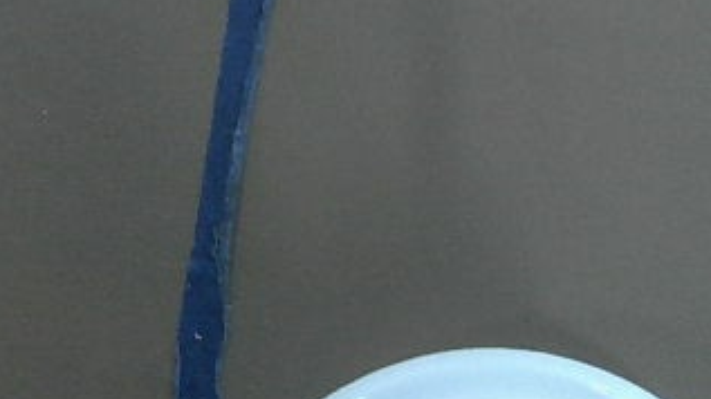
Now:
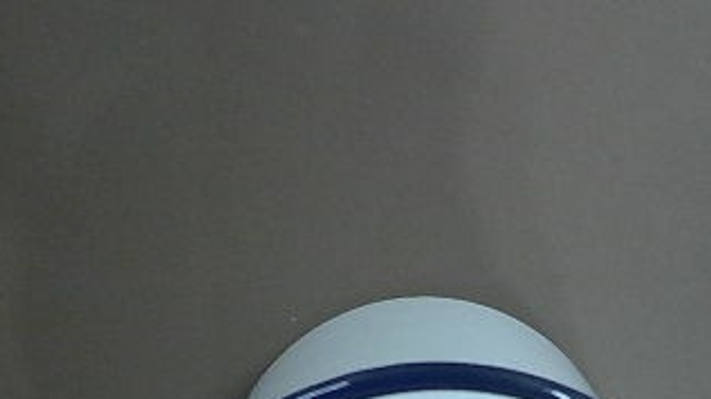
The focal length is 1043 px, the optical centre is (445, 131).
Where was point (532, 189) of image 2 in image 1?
out of view
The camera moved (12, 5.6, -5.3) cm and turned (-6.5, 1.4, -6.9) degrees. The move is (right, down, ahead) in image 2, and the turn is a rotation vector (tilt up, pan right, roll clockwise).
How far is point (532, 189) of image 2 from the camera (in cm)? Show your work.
Match in image 1: out of view, so can't triangulate
Estimated depth ≈ 25.9 cm
